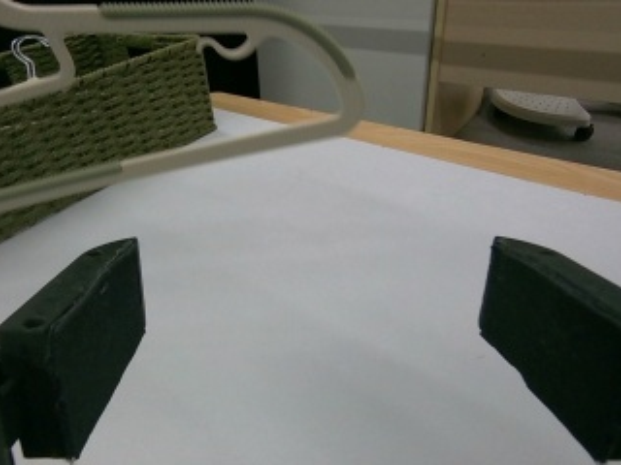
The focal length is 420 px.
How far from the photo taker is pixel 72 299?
2.65 inches

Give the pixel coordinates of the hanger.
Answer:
(156, 159)

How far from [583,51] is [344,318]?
4.271 ft

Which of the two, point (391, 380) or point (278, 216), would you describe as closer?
point (391, 380)

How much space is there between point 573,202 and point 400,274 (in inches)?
7.11

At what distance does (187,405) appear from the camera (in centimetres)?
24.7

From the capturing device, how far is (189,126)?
0.531 metres

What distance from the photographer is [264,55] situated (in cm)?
165.3

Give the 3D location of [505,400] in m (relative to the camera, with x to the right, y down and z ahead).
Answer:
(0.108, 0.093, 0.243)

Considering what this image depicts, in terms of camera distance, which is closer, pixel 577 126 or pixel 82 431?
pixel 82 431

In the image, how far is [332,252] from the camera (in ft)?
1.158

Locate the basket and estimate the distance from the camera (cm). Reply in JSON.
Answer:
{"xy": [59, 124], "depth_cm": 40.2}

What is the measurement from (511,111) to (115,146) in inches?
67.34

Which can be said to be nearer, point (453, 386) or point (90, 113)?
point (453, 386)

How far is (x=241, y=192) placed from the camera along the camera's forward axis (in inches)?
17.19

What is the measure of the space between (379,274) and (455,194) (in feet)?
0.435

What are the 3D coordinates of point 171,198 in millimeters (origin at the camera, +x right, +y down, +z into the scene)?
(-147, -36, 436)

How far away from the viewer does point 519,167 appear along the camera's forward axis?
18.79 inches

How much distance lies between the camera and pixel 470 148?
51.9 cm
